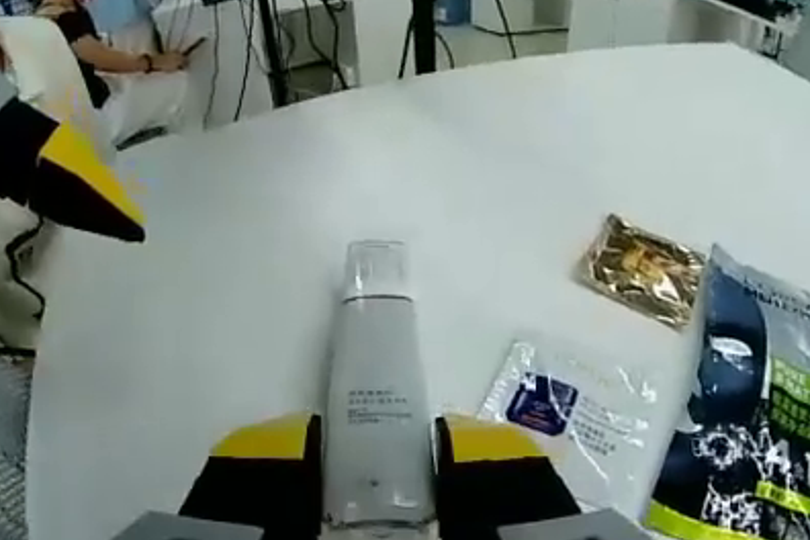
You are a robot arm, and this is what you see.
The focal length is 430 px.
Estimate depth: the white bottle. Answer in centimetres.
Answer: 11.7cm
Set the gripper width for the white bottle: how wide is it? Answer in centimetres.
Answer: 2.8cm
How far is the white bottle at (373, 381) located from the white table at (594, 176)? Answer in centimetres.
Answer: 22.0cm
Which of the two, the white table or the gold packet, is further from the camera?
Answer: the white table
